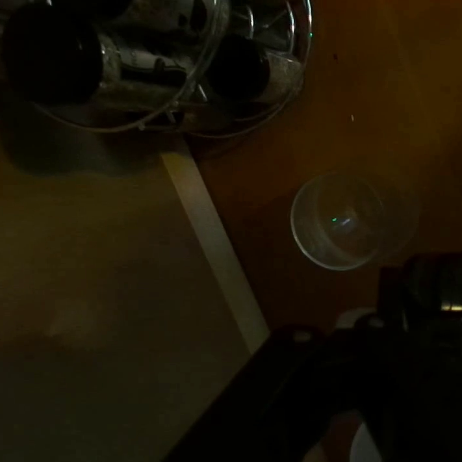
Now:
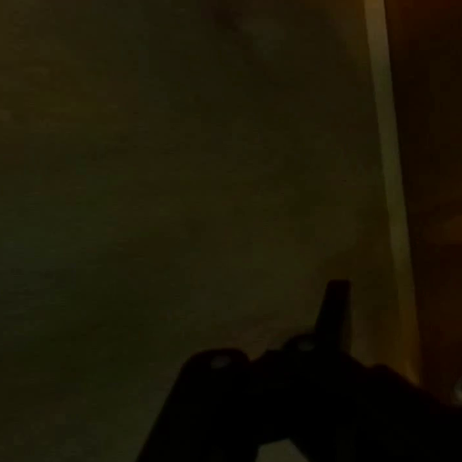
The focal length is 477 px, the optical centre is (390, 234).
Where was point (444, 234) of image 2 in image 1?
hidden
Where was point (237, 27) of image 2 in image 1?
[44, 336]
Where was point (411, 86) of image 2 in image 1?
[259, 261]
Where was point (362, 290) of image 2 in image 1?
out of view
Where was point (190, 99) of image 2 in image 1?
[5, 441]
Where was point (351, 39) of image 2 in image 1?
[182, 256]
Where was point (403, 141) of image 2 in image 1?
[269, 310]
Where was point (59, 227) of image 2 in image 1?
out of view
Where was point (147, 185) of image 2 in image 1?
out of view
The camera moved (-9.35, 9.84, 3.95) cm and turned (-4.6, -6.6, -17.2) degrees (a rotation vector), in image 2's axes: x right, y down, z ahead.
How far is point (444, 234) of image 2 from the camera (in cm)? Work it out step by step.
Match in image 1: hidden, so can't triangulate
Depth ≈ 46.6 cm
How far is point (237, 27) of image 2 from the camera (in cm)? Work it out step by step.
Match in image 1: (44, 336)
Lens distortion: small
Without the rotation = (44, 336) rotated by (4.6, 6.6, 17.2) degrees = (115, 201)
Shift in y = 201 − 27 = 174 px
Pixels from centre = 201 − 234 = -33 px
Depth = (focal length × move down − pixels from centre × move ahead) ÷ shift = (477 × 9.84 − (-33) × 3.95) ÷ 174 = (4693.68 − (-130.35)) ÷ 174 = 4824.03 ÷ 174 = 27.7 cm
